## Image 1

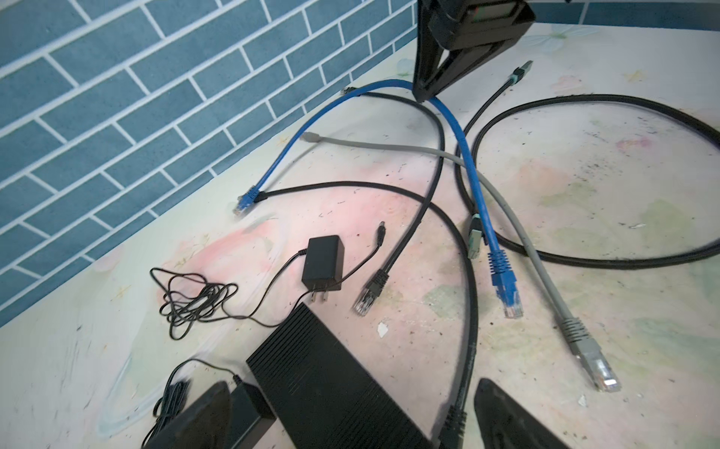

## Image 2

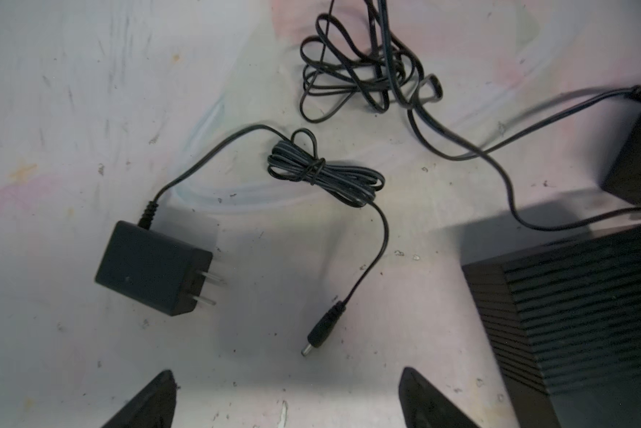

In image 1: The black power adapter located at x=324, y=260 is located 6.5 inches from the end effector's fingertips.
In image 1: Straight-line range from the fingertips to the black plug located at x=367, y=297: 5.6 inches.
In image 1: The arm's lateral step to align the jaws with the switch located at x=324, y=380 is 0.7 inches left.
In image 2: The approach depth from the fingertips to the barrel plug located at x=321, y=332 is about 1.3 inches.
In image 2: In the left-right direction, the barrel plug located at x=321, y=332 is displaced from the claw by 0.8 inches right.
